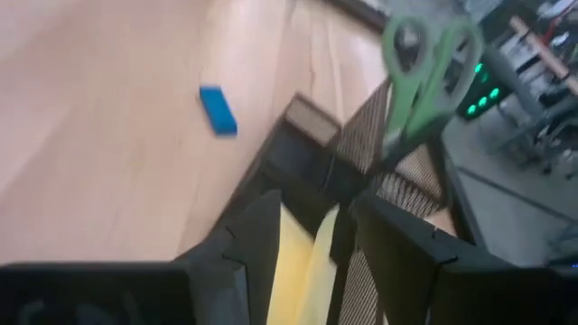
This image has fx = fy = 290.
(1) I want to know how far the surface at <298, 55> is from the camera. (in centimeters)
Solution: I'd estimate 38.3cm.
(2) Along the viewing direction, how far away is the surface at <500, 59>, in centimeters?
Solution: It's roughly 300.2cm from the lens.
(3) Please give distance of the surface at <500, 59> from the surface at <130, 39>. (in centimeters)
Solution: approx 374.1cm
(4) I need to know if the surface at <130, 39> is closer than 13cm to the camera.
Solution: no
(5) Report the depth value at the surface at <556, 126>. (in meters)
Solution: Roughly 3.002m.
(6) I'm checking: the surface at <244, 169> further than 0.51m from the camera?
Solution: no
